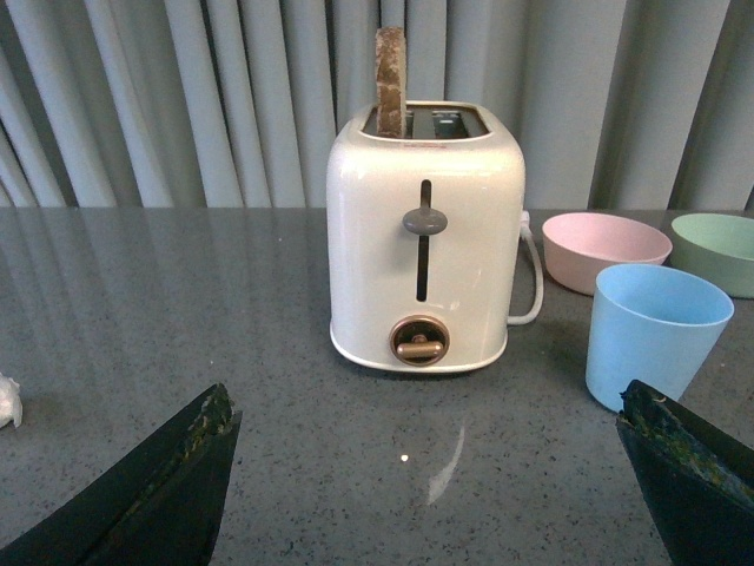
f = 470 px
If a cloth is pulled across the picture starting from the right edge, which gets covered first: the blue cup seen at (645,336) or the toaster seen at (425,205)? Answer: the blue cup
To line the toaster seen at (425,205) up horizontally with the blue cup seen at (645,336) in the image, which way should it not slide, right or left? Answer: left
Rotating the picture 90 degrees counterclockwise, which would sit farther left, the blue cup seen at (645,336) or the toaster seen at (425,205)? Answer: the toaster
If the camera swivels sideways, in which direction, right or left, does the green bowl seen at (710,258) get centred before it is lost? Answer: right
